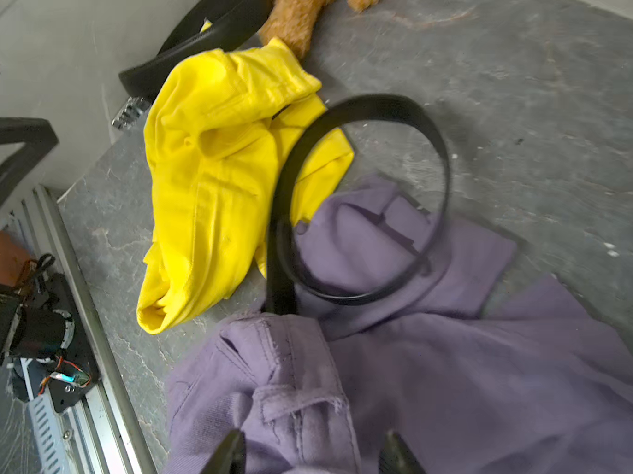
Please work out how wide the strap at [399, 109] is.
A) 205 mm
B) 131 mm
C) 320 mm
A)
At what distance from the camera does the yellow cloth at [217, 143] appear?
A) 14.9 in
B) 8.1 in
A)
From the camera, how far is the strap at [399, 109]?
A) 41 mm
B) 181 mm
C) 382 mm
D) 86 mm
C)
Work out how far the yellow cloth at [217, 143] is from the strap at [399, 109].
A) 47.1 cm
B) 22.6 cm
B)
